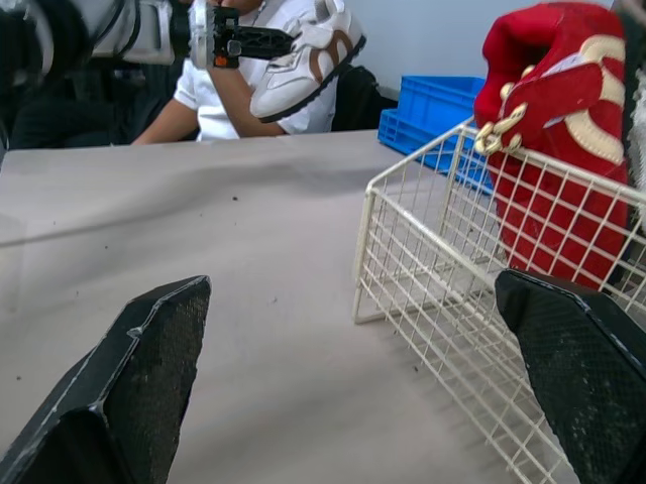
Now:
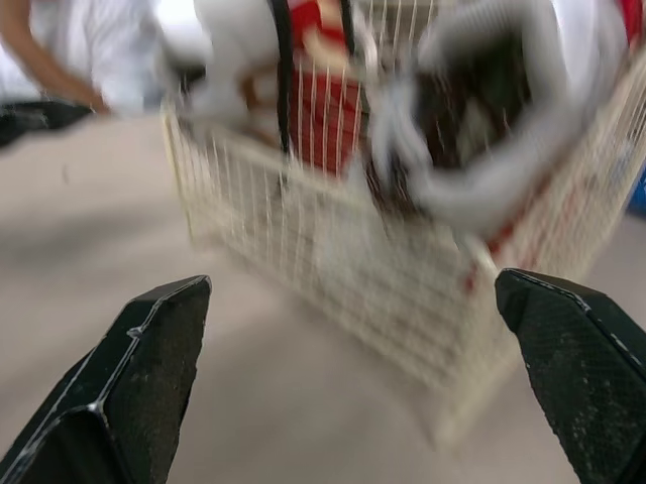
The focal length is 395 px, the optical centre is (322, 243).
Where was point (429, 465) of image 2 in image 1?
out of view
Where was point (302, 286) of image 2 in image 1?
[481, 422]
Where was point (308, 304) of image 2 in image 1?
[489, 452]
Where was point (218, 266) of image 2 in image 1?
[380, 359]
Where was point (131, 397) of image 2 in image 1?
on the gripper
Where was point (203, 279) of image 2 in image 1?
on the gripper
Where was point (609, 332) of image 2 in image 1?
on the gripper
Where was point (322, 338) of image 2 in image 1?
out of view
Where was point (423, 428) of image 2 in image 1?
out of view
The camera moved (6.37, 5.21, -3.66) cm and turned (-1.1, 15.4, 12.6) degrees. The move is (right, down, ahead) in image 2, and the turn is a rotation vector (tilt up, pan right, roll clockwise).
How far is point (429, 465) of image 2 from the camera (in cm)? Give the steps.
Same point in image 1: out of view, so can't triangulate
Estimated depth ≈ 17.8 cm
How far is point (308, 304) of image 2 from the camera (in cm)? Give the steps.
Same point in image 1: (489, 452)
Lens distortion: small
Without the rotation = (489, 452) rotated by (1.1, -15.4, -12.6) degrees = (410, 399)
Parallax in x = 410 - 308 = 102 px
Pixels from centre = 410 - 322 = 88 px
Depth = (focal length * move right - pixels from centre * move ahead) / parallax = (395 * 6.37 - 88 * (-3.66)) / 102 = (2516.15 - (-322.08)) / 102 = 2838.23 / 102 = 27.8 cm
